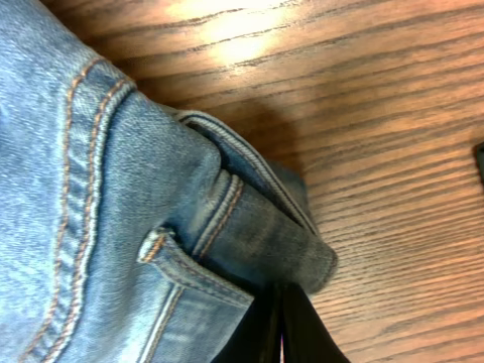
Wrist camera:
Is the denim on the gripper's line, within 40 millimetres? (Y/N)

N

